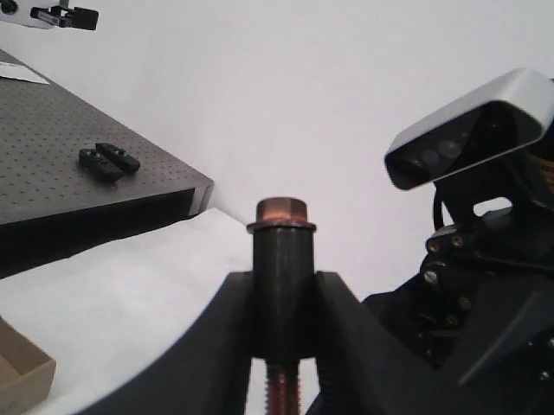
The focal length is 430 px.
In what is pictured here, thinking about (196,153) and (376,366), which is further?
(196,153)

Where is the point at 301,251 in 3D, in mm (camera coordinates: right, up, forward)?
(6, -17, 114)

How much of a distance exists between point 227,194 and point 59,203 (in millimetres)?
361

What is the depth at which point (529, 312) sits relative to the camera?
0.495ft

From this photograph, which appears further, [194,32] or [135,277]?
[194,32]

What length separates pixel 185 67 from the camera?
92.3cm

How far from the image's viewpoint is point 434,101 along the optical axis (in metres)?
0.689

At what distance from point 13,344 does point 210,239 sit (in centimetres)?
41.2

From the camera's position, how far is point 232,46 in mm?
856

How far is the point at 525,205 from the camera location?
0.502 feet

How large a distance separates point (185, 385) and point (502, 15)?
715mm

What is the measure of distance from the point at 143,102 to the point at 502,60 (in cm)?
74.0

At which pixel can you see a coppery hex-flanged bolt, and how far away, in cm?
(279, 210), 11.8 cm

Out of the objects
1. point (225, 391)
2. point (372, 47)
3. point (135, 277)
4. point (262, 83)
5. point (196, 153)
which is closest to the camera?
point (225, 391)

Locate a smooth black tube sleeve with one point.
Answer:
[279,286]

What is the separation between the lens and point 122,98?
1.029m

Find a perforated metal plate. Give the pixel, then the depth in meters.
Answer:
[87,181], 0.726 meters

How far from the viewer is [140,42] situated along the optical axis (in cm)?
97.2

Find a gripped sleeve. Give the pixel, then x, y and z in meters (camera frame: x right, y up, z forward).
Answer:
(281, 303), at (0.001, -0.029, 0.108)

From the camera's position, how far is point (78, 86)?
109.7 cm

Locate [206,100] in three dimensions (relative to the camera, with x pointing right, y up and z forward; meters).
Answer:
(-0.151, 0.188, 0.910)
